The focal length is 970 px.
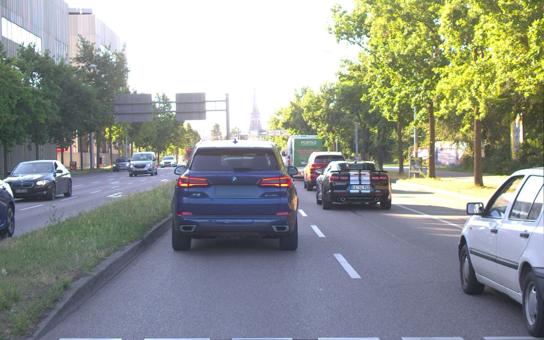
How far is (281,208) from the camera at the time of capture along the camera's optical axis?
46.0 ft

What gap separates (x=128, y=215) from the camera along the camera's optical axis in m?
19.5

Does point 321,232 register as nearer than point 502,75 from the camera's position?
Yes

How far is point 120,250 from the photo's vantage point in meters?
13.5

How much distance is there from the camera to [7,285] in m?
9.55

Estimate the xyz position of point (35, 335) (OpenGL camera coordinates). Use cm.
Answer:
(-192, -138, -795)

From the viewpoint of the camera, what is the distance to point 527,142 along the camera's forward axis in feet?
186

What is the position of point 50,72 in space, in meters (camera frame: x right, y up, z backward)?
(-17.31, 7.40, -76.42)

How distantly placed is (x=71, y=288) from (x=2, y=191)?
7.50m

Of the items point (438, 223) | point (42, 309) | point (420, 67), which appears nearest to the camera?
point (42, 309)

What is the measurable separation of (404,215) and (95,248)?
488 inches

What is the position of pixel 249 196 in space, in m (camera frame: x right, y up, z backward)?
(-0.29, -0.42, -13.93)

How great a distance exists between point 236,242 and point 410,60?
32436 mm

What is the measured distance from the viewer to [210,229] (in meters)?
13.8

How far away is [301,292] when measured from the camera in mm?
10783

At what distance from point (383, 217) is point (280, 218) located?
9.68 meters

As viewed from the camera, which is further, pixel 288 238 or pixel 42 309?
pixel 288 238

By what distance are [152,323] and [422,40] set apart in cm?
2998

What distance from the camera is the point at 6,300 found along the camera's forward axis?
869 centimetres

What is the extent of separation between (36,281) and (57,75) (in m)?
69.3

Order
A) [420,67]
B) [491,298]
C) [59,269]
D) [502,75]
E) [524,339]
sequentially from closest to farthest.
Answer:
[524,339], [491,298], [59,269], [502,75], [420,67]

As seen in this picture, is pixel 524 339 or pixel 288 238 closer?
pixel 524 339

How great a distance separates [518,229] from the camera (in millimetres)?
8781
